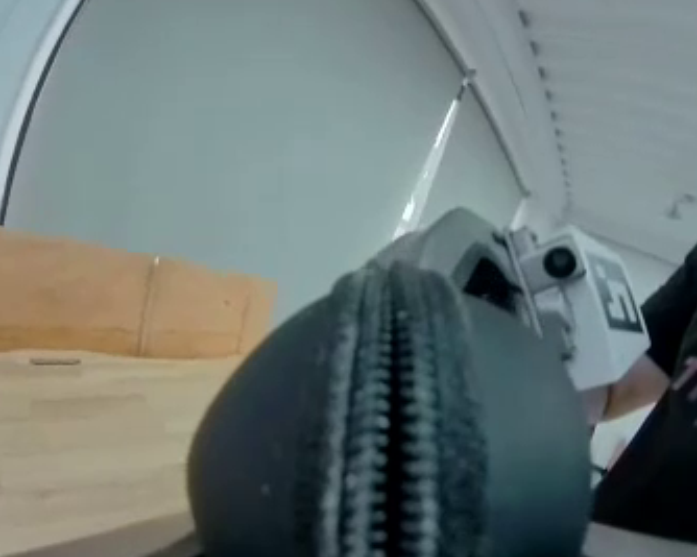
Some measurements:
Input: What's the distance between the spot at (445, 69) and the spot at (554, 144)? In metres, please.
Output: 1.512
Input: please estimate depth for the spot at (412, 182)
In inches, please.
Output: 68.7
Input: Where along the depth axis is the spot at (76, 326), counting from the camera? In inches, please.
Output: 23.8
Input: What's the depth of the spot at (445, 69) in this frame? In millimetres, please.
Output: 1653
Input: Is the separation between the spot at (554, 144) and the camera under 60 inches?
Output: No
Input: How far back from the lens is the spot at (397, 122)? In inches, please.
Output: 60.2
